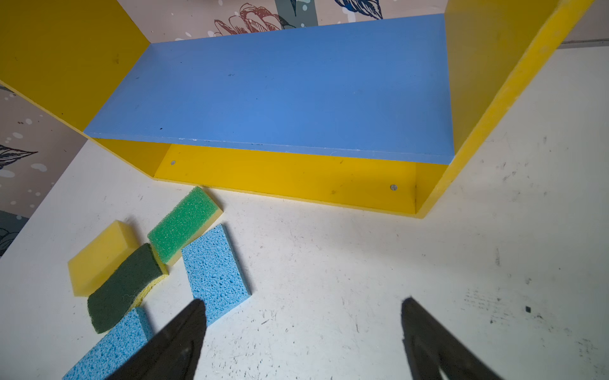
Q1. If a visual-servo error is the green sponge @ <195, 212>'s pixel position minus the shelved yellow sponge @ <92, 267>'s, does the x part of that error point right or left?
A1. right

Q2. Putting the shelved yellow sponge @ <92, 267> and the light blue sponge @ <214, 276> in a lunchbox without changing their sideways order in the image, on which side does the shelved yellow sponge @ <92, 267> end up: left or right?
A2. left

